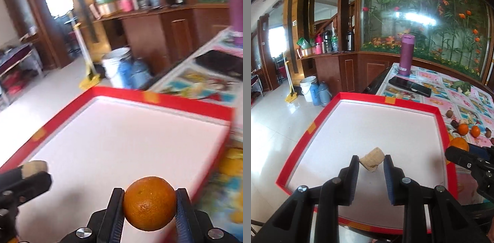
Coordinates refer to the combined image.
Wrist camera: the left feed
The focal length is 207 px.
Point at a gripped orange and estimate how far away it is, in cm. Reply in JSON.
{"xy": [150, 203], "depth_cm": 10.2}
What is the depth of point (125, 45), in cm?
206.6
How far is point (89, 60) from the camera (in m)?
2.241
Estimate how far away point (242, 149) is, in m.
0.229
